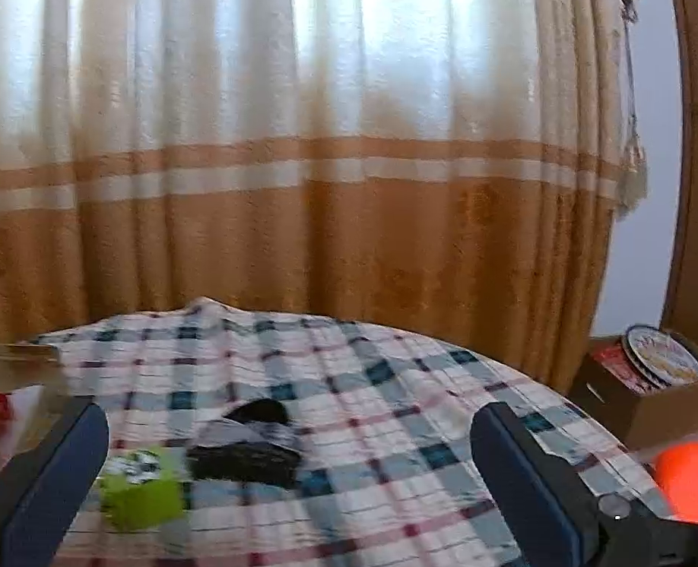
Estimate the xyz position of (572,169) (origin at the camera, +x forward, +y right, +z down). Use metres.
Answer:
(0.752, 0.404, -0.197)

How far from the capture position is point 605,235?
0.798 meters

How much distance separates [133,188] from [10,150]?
0.216m

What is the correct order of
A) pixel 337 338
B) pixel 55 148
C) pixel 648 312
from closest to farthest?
pixel 337 338
pixel 55 148
pixel 648 312

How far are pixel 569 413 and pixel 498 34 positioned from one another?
25.37 inches

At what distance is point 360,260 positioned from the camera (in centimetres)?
70.7

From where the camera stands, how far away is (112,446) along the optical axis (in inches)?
10.72

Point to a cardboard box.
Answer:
(655, 381)

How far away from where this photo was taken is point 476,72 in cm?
72.7

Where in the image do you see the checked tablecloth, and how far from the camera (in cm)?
(359, 510), 24.1 cm

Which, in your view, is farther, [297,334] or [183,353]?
[297,334]

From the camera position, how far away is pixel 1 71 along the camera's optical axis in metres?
0.474

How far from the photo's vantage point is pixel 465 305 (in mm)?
867

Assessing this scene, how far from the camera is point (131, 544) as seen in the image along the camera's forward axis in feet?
0.647

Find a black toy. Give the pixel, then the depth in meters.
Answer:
(249, 443), 0.253 meters

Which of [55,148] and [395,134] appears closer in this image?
[55,148]

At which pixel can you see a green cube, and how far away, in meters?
[138, 489], 0.204 meters

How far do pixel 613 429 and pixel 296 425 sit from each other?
800 millimetres

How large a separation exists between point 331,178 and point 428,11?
1.090 ft

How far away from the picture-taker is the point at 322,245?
682mm

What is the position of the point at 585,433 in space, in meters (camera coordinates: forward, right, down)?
(0.286, 0.168, 0.104)
